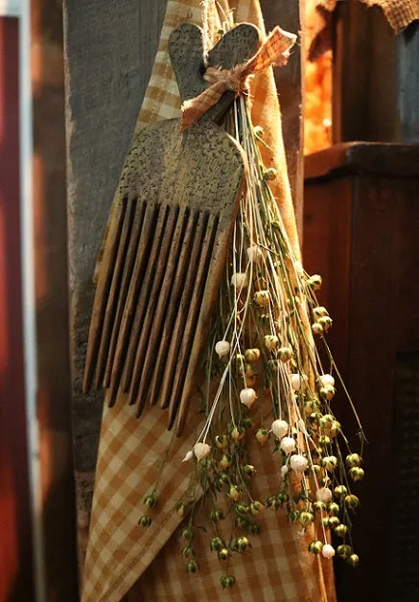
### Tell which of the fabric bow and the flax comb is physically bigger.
The flax comb

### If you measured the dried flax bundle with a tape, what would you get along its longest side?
30.0 centimetres

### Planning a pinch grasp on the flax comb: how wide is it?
7.4 centimetres

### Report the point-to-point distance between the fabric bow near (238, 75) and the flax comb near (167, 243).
11.1 centimetres

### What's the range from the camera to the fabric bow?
50.3 centimetres

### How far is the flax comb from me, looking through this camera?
52.0 centimetres

